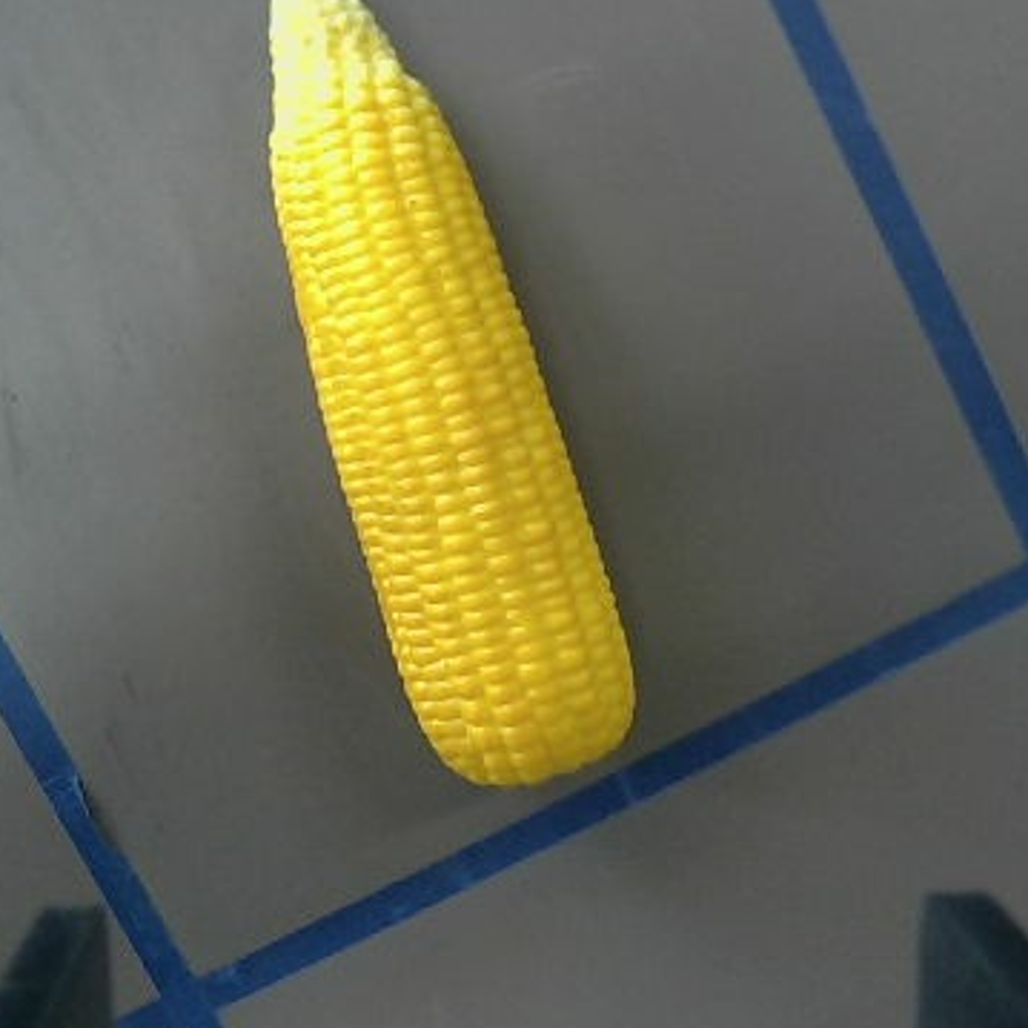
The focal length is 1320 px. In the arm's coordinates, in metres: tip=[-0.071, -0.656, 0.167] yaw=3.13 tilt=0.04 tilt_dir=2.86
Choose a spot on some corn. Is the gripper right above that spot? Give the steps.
Corn: at (479, 539)
Spot straight below the gripper: (437, 666)
Error right in the image ≈ 0.009 m
Error up in the image ≈ 0.027 m
Image right, in the arm's axes = (cos(yaw), sin(yaw)) = (cos(3.13), sin(3.13)) = (-1.000, 0.012)
Image up, in the arm's axes = (-sin(yaw), cos(yaw)) = (-0.012, -1.000)
Move = error right × image right + error up × image up = 0.009 × (-1.000, 0.012) + 0.027 × (-0.012, -1.000) = (-0.009, -0.027) m
Goal = tip + move = (-0.071, -0.656) + (-0.009, -0.027) = (-0.080, -0.683) m
Distance to move = √((-0.009)² + (-0.027)²) = 0.028 m
Lined up (within 0.02 m)? 0.028 ≥ 0.02, so no
